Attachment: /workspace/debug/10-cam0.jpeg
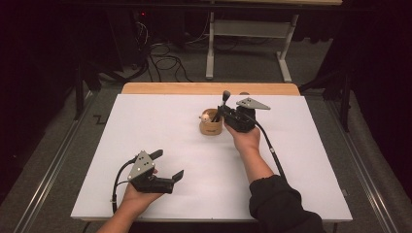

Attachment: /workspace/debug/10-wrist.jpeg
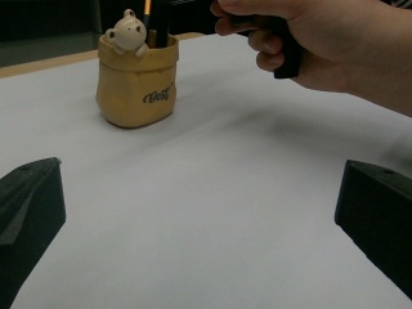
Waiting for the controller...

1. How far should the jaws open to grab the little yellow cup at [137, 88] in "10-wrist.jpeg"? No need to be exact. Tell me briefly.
The little yellow cup at [137, 88] in "10-wrist.jpeg": about 72 mm.
